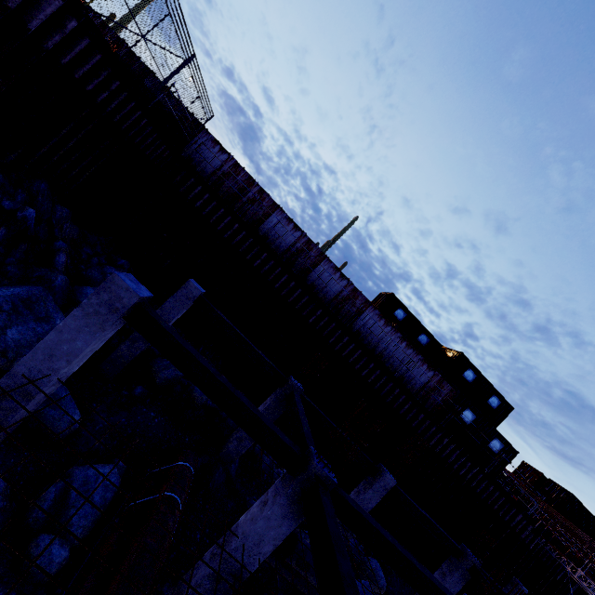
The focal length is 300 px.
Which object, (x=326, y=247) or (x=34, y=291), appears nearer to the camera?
(x=34, y=291)

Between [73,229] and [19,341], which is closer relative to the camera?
[19,341]

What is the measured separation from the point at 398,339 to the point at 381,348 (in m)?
1.17

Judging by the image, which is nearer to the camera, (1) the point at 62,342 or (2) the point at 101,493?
(1) the point at 62,342

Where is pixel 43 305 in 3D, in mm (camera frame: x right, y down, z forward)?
(-7085, 220, 8289)

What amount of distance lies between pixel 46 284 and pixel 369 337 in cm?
1538

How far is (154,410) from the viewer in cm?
1002

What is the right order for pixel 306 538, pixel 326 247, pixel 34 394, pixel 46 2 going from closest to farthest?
pixel 34 394 → pixel 46 2 → pixel 306 538 → pixel 326 247

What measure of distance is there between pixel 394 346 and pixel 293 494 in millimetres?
14196

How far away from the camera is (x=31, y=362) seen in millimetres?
5023

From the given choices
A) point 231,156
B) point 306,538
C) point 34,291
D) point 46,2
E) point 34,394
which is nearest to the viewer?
point 34,394

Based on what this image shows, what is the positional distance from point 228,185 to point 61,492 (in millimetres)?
15055

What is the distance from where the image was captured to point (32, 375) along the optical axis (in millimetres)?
5031

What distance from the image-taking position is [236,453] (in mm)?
10461

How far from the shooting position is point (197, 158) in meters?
16.8

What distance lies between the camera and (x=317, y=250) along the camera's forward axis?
696 inches

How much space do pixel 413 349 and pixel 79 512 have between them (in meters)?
17.1

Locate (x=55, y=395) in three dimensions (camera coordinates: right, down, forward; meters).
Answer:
(-5.97, 2.42, 7.34)

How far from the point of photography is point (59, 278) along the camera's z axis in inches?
362

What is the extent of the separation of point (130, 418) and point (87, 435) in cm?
132

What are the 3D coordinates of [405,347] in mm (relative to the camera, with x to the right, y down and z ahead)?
(6729, 3090, 18484)

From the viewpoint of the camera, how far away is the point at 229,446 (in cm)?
1042

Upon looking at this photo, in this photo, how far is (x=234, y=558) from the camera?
5.14m
